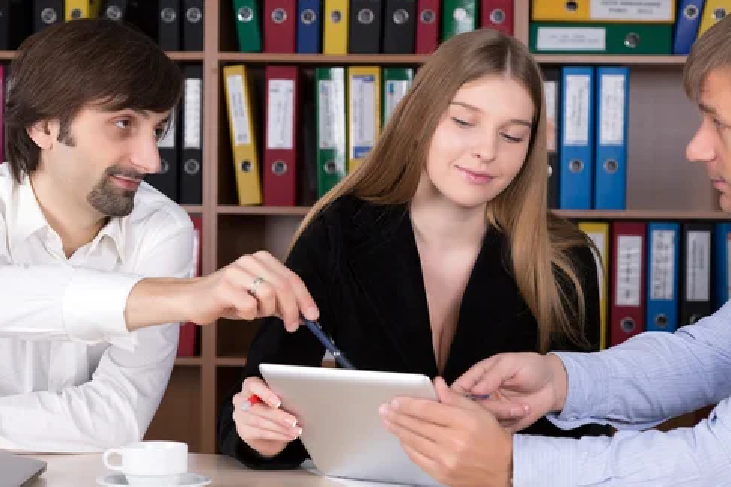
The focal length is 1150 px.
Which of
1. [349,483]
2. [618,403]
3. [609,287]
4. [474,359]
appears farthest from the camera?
[609,287]

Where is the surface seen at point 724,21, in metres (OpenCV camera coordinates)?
(0.47, -0.29, 1.51)

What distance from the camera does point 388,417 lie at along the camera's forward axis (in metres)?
1.21

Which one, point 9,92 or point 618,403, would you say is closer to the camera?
point 618,403

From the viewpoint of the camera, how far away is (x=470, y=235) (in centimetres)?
201

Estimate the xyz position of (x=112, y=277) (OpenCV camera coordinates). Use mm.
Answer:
(-314, 42, 1420)

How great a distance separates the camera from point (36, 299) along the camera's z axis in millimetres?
1465

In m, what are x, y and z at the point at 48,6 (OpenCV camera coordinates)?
(-0.84, -0.63, 3.03)

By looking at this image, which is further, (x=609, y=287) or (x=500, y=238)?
(x=609, y=287)

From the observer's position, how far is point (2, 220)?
6.41 ft

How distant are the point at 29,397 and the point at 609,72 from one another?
187cm

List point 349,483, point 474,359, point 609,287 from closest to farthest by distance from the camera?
point 349,483, point 474,359, point 609,287

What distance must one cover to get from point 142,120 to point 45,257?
0.98 ft

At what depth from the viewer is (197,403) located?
3.22m

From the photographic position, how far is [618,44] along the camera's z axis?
3.02 metres

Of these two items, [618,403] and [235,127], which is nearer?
[618,403]

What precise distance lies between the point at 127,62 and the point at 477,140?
637 mm

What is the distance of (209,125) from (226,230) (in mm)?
307

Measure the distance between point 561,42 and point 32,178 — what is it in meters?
1.54

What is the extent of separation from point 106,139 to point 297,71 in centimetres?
107

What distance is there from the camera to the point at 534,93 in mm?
1959

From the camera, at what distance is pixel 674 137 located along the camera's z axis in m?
3.25

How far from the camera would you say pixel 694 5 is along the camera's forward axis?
118 inches
